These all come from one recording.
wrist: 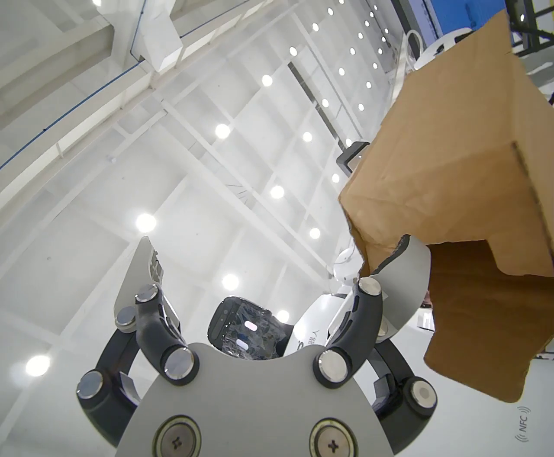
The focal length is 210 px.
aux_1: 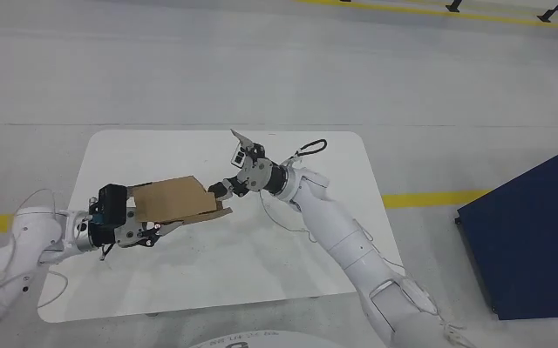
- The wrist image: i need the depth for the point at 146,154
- About 13.6 feet
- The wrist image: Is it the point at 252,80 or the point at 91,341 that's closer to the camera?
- The point at 91,341
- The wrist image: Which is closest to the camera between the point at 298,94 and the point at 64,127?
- The point at 64,127
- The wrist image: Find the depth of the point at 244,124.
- About 16.0 feet
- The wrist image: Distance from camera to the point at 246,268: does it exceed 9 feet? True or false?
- True
